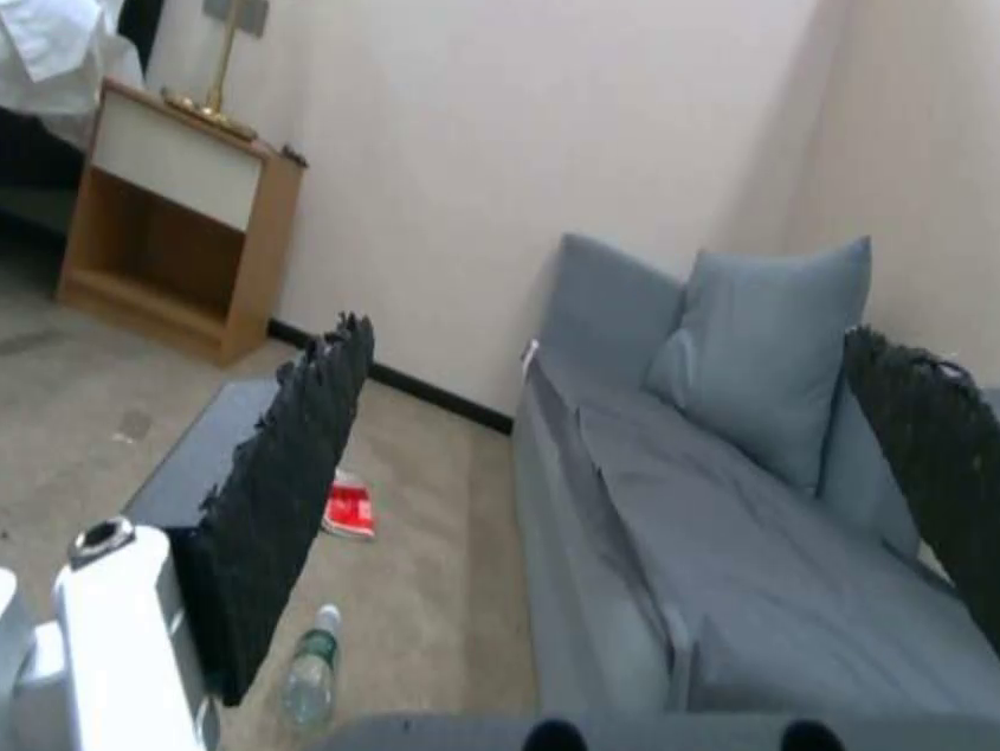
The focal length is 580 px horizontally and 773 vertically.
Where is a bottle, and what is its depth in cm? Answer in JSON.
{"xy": [311, 671], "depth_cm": 68.2}
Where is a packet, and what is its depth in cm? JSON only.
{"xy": [348, 507], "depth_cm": 110.9}
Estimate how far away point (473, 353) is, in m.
1.979
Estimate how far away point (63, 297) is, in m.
1.430
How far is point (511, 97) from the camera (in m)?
1.919
